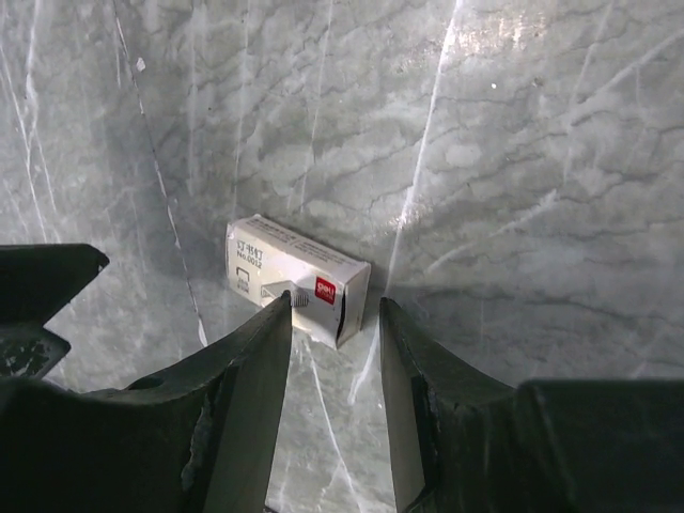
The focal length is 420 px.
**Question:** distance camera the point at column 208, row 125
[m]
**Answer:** Approx. 0.173 m

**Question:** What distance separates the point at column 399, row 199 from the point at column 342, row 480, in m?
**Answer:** Approx. 0.147 m

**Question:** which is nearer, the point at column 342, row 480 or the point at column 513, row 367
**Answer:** The point at column 513, row 367

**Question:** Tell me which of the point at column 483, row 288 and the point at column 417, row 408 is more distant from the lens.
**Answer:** The point at column 483, row 288

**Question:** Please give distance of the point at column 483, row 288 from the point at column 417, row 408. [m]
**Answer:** Approx. 0.072 m

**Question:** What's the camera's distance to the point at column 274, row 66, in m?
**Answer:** Approx. 0.144 m

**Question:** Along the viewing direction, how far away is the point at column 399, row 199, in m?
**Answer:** Approx. 0.134 m

